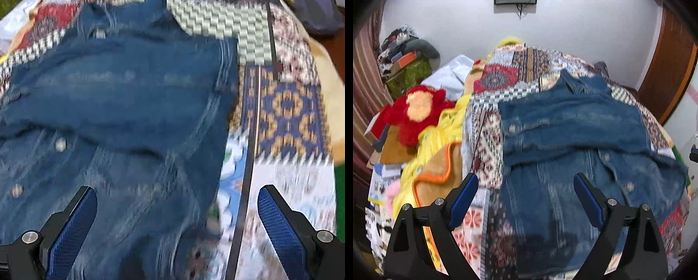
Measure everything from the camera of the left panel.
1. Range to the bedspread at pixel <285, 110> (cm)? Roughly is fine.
29 cm
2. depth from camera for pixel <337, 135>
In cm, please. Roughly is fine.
24 cm
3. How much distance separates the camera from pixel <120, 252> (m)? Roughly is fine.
0.18 m
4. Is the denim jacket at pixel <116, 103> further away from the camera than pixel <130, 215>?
yes
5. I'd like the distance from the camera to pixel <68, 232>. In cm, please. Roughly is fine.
8 cm
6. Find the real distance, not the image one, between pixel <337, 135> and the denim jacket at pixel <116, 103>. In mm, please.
292 mm
